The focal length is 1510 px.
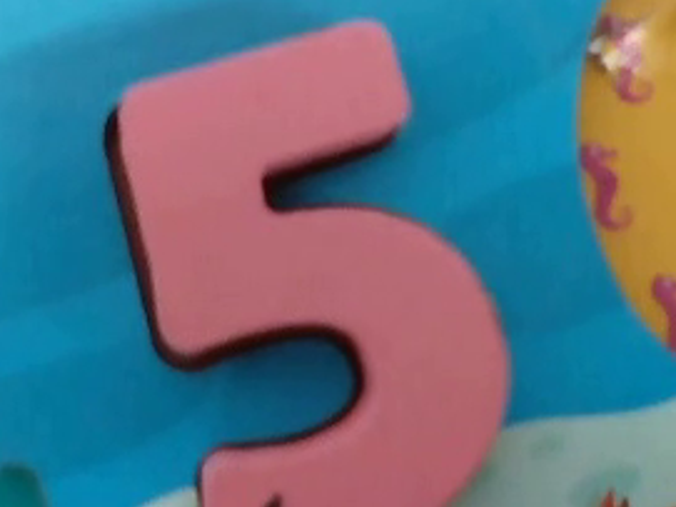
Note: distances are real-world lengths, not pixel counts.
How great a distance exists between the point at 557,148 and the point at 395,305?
0.064ft

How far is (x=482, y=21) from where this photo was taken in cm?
11.8

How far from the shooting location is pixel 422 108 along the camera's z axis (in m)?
0.117

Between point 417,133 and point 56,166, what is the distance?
0.027m

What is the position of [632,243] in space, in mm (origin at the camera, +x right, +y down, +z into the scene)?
(24, -1, 121)

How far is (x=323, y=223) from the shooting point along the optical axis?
109mm

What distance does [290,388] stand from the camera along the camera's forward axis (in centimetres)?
11.4

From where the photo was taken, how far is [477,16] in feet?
0.387

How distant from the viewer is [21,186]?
11.3 centimetres

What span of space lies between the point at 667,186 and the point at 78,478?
5.1 cm

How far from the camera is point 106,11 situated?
0.115 meters

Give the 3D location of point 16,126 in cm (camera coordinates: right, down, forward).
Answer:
(-2.3, -0.9, 11.3)

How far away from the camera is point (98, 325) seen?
0.113m

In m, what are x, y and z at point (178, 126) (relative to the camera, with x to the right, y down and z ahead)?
(-0.011, -0.009, 0.109)

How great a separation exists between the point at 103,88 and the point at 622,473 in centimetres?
4.9

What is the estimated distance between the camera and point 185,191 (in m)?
0.108
